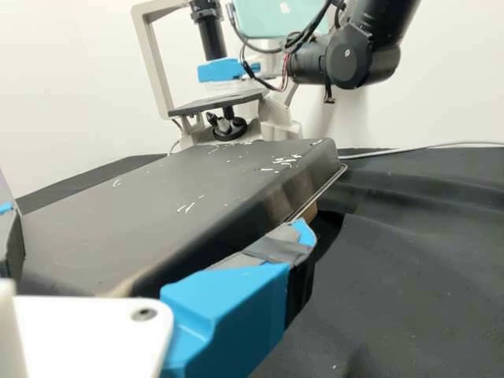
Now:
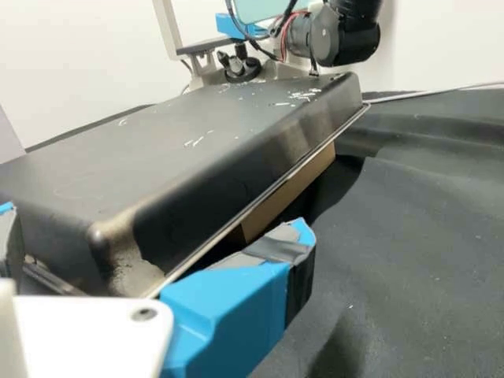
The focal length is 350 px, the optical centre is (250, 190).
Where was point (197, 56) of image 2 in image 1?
[187, 116]
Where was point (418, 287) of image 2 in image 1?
[396, 345]
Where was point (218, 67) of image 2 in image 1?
[207, 125]
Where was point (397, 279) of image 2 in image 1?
[377, 337]
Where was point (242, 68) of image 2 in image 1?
[230, 127]
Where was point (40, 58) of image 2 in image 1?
[34, 114]
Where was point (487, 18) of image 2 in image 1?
[448, 86]
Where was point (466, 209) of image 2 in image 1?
[437, 266]
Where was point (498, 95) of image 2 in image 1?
[463, 154]
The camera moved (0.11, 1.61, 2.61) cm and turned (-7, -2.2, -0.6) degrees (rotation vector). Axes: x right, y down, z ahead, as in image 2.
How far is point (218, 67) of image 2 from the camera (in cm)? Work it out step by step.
Match in image 1: (207, 125)
Lens distortion: small
Corrected for the turn = (207, 125) rotated by (7, 2.2, 0.6) degrees = (220, 79)
Parallax in y = 79 - 67 = 12 px
Pixels from centre = 79 - 190 = -111 px
Depth = (focal length * move down - pixels from centre * move ahead) / parallax = (350 * 1.61 - (-111) * 2.61) / 12 = (563.5 - (-289.71)) / 12 = 853.21 / 12 = 71.1 cm
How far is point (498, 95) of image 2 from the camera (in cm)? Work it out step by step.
Match in image 1: (463, 154)
Lens distortion: too large to triangulate
Estimated depth ~ 53.6 cm
